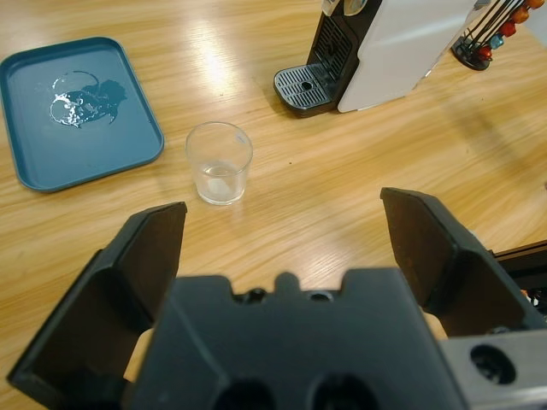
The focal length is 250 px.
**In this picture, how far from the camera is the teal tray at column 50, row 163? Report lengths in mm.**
313 millimeters.

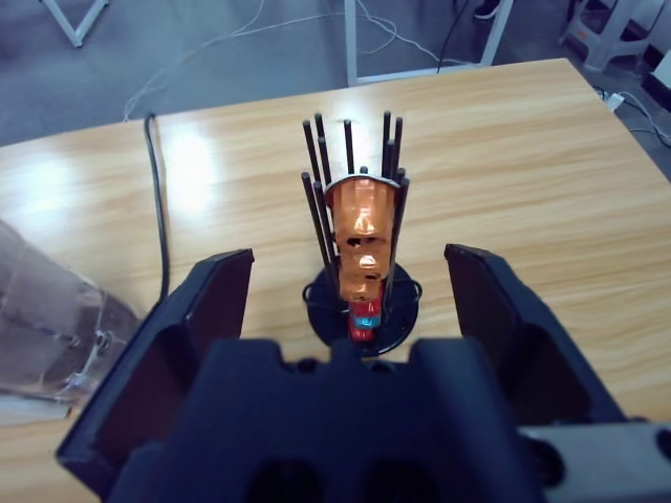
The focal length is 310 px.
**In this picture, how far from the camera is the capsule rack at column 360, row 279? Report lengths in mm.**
174 millimeters.

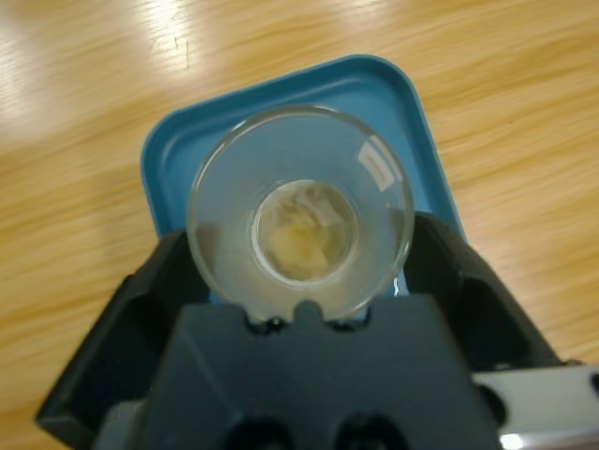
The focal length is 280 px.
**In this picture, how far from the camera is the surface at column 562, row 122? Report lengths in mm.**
173 millimeters.

